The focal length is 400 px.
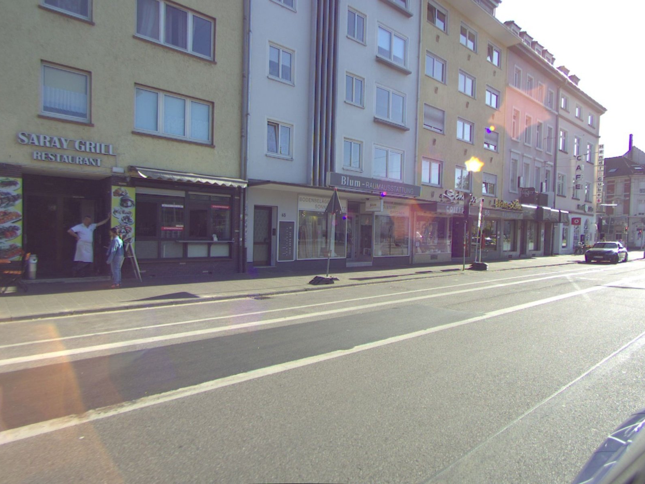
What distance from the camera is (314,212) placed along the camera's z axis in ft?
56.6

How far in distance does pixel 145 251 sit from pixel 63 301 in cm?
381

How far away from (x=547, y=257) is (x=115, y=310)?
29.5m

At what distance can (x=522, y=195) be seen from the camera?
30.5m

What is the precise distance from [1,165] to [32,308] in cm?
419

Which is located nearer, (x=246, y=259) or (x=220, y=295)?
(x=220, y=295)

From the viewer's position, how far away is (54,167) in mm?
10151

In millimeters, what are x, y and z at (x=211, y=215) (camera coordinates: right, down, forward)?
(-3727, -842, 13244)

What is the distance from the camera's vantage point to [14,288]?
9.14 metres

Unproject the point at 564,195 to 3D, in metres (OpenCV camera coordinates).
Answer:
(21.16, -3.90, 36.43)

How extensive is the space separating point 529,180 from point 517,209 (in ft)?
21.8

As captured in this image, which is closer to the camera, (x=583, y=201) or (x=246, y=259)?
(x=246, y=259)

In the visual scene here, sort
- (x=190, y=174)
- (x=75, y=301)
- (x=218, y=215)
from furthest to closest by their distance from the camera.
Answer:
(x=218, y=215) → (x=190, y=174) → (x=75, y=301)

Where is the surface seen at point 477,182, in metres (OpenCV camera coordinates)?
(9.67, -3.59, 25.68)

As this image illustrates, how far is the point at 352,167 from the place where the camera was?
17783mm

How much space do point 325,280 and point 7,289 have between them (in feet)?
27.4

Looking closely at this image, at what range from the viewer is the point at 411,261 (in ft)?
69.2

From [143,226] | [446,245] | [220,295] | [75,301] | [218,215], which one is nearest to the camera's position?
[75,301]

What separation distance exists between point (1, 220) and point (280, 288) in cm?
719

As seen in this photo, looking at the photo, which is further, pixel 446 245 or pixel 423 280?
pixel 446 245

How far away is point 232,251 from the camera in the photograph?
45.4ft

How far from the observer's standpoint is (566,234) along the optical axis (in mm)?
37231

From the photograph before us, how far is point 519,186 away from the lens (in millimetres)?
30077
